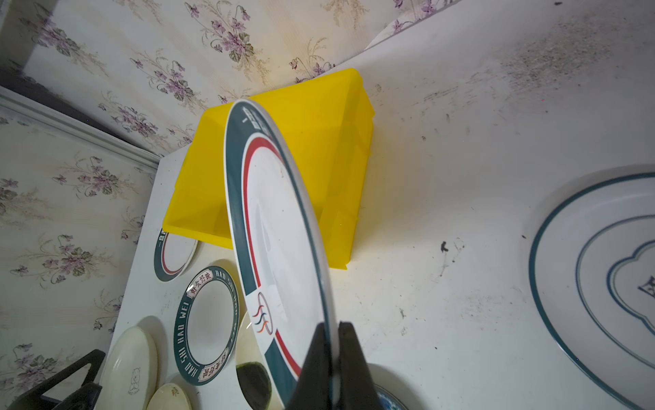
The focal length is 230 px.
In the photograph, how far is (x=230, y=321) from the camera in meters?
0.40

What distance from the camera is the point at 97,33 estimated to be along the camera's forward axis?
1.567 feet

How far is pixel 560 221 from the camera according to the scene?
229mm

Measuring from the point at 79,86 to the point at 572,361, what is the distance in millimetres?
1020

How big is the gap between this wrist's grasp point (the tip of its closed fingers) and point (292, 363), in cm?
8.8

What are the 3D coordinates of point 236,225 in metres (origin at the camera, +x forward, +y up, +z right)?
(0.213, -0.020, -0.088)

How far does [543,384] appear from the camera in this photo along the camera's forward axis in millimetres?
204

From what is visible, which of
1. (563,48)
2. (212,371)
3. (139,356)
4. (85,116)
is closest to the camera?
(563,48)

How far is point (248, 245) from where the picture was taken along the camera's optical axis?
0.685 ft

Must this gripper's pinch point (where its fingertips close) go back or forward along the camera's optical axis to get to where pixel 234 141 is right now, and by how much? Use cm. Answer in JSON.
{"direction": "forward", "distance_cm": 7.4}

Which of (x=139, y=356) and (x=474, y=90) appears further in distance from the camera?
(x=139, y=356)

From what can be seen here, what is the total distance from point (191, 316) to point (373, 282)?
14.98 inches

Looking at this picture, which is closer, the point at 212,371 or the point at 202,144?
the point at 212,371

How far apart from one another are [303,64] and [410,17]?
225mm

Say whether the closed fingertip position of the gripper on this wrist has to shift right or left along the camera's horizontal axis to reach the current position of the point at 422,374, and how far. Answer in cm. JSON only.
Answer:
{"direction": "right", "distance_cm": 9.9}

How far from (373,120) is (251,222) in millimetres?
268

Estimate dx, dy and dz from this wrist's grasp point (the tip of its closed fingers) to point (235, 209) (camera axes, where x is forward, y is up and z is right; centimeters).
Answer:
(11.4, 4.5, -8.6)

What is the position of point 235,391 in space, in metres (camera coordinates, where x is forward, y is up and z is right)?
(0.359, -0.275, -0.151)

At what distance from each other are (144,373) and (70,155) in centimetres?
58.1

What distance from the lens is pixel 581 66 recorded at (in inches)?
10.21

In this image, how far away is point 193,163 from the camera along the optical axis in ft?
1.51

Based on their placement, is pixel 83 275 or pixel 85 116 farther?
pixel 85 116

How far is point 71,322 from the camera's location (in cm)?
58.1

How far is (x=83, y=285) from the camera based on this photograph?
1.994 feet

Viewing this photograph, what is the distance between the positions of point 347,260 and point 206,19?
1.639ft

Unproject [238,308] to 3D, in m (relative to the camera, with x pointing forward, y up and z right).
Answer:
(0.388, -0.166, -0.158)

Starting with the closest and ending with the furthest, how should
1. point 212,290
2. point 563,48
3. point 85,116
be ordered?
point 563,48 → point 212,290 → point 85,116
